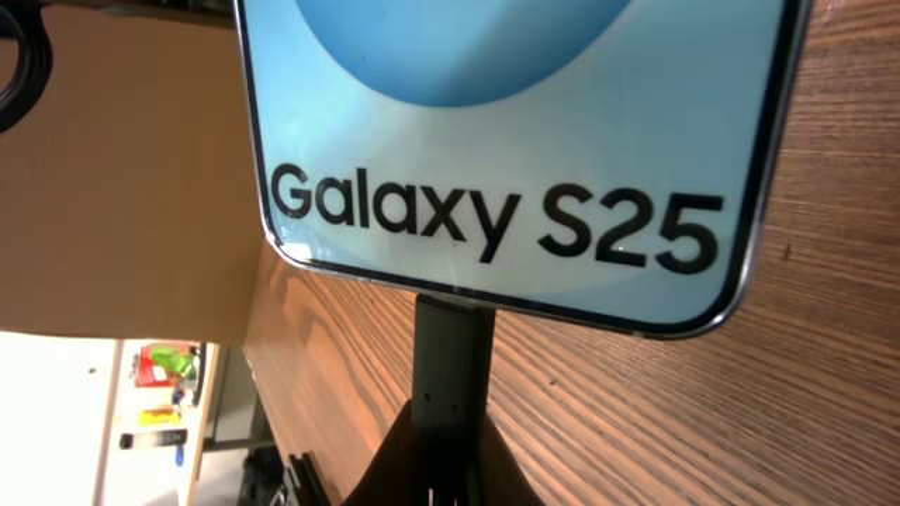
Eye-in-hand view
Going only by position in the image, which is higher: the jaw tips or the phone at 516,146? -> the phone at 516,146
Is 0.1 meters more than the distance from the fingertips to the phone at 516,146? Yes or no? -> yes
